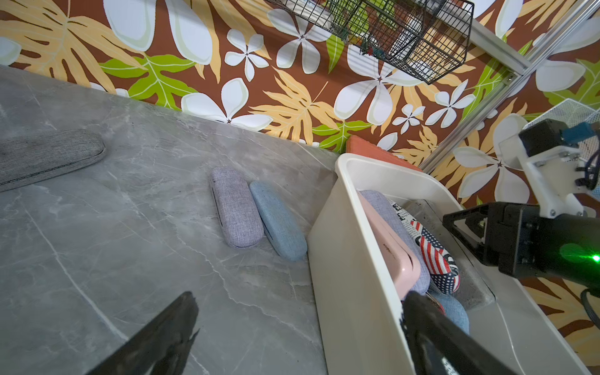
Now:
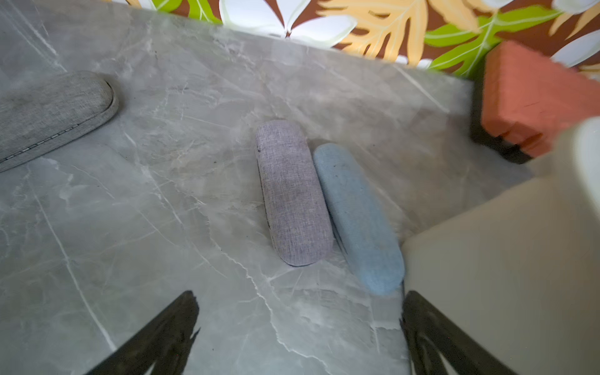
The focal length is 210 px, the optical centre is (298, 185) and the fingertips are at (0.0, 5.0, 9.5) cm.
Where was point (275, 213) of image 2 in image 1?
[227, 214]
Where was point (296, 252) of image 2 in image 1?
[240, 236]
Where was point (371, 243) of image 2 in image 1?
[286, 230]
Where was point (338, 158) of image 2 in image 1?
[265, 187]
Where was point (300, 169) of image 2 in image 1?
[241, 191]
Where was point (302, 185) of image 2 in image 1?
[243, 199]
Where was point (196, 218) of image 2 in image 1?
[166, 225]
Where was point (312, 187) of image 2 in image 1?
[249, 201]
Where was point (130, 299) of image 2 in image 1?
[113, 278]
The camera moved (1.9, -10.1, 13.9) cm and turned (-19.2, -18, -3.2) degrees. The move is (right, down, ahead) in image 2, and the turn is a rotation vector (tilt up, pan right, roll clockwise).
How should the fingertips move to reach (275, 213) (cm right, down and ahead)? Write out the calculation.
Same point in image 1: (227, 214)
Lens distortion: small
Corrected for the turn = (227, 214) rotated by (19.2, 18, 3.2) degrees = (296, 141)
Parallax in y = 141 - 213 = -72 px
Pixels from centre = 141 - 185 = -44 px
Depth = (focal length · move down - pixels from centre · move ahead) / parallax = (210 · (-10.1) - (-44) · 13.9) / (-72) = (-2121 - (-611.6)) / (-72) = -1509.4 / (-72) = 21.0 cm
Right of the camera ≈ -2.3 cm
Down from the camera ≈ 2.6 cm
From the fingertips = (right, down, depth) - fingertips = (-2.3, 2.6, 21.0) - (0.0, 5.0, 9.5) = (-2.3, -2.4, 11.5) cm
If I closed now, would that point be between the fingertips? no
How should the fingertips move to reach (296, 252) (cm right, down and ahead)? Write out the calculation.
Same point in image 1: (240, 236)
Lens distortion: small
Corrected for the turn = (240, 236) rotated by (19.2, 18, 3.2) degrees = (308, 162)
Parallax in y = 162 - 252 = -90 px
Pixels from centre = 162 - 185 = -23 px
Depth = (focal length · move down - pixels from centre · move ahead) / parallax = (210 · (-10.1) - (-23) · 13.9) / (-90) = (-2121 - (-319.7)) / (-90) = -1801.3 / (-90) = 20.0 cm
Right of the camera ≈ -0.2 cm
Down from the camera ≈ 6.0 cm
From the fingertips = (right, down, depth) - fingertips = (-0.2, 6.0, 20.0) - (0.0, 5.0, 9.5) = (-0.2, 1.0, 10.5) cm
If I closed now, would that point be between the fingertips? no
